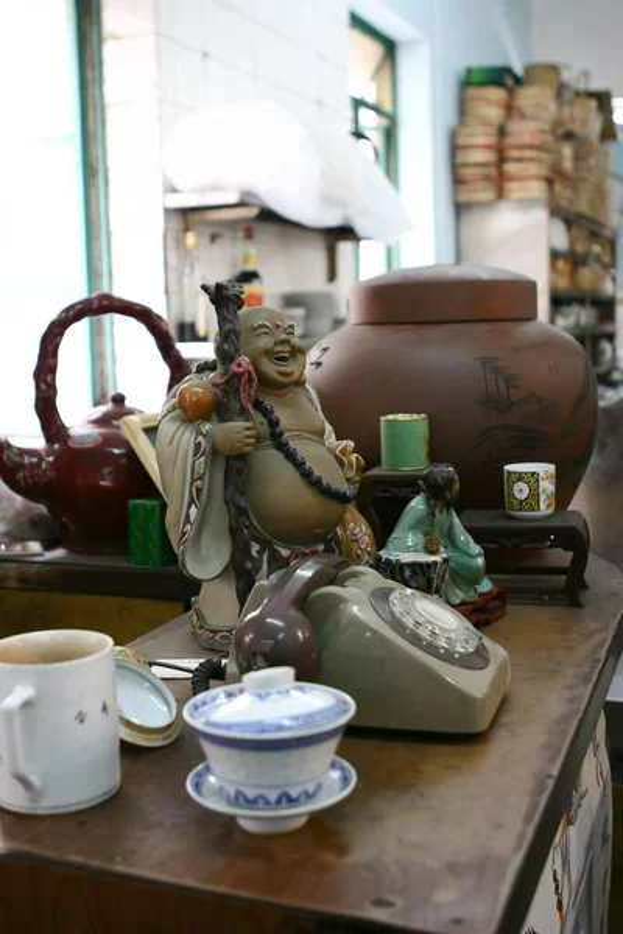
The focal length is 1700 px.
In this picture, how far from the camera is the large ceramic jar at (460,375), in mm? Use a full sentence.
In this image, the depth of the large ceramic jar at (460,375) is roughly 1681 millimeters.
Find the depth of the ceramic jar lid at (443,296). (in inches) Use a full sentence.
The camera sees the ceramic jar lid at (443,296) at a depth of 68.4 inches.
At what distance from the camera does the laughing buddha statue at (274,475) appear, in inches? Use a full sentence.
Relative to the camera, the laughing buddha statue at (274,475) sits at a depth of 56.0 inches.
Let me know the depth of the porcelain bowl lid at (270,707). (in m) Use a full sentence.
The porcelain bowl lid at (270,707) lies at roughly 1.050 meters from the camera.
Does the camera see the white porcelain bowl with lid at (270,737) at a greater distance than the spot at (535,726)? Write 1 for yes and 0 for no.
0
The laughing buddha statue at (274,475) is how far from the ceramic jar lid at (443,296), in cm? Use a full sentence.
The distance of the ceramic jar lid at (443,296) from the laughing buddha statue at (274,475) is about 40.1 centimeters.
